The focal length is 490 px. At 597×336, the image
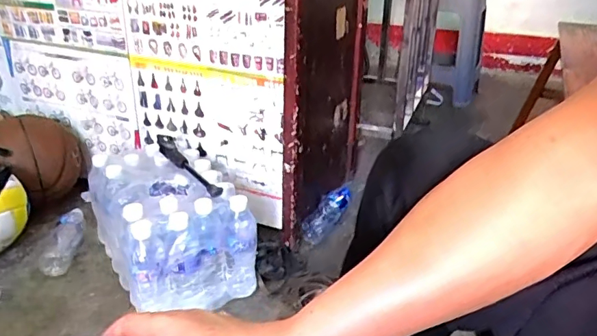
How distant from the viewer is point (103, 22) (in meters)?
1.094

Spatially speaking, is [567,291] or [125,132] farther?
[125,132]

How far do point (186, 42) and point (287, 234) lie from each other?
471 millimetres

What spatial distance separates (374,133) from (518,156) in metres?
1.227

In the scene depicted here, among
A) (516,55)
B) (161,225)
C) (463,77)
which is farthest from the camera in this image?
(516,55)

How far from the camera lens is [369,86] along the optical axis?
191.6cm

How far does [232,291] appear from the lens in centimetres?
96.6

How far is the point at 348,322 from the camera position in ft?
1.078

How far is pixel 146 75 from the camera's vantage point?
3.666 feet

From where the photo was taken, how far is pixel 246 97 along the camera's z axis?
1.041 m

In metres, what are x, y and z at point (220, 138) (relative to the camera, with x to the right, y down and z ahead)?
(-0.180, -0.067, 1.118)

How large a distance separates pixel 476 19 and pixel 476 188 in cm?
181.3

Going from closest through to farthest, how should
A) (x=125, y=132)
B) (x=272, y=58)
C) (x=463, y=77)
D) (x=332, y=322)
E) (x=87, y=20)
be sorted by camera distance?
(x=332, y=322) < (x=272, y=58) < (x=87, y=20) < (x=125, y=132) < (x=463, y=77)

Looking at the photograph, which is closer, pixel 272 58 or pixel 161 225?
pixel 161 225

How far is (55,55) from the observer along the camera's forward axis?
119.6cm

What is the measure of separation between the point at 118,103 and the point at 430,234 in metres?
1.061

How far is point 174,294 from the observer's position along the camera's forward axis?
0.896m

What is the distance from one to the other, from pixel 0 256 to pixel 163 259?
48.1 centimetres

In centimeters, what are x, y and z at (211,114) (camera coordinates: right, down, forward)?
(-19.7, -12.0, 109.8)

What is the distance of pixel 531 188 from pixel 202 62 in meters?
0.852

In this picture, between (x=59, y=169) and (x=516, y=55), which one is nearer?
(x=59, y=169)

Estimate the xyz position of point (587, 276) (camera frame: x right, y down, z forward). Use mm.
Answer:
(203, 76, 342)

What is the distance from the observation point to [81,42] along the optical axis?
114.1 cm
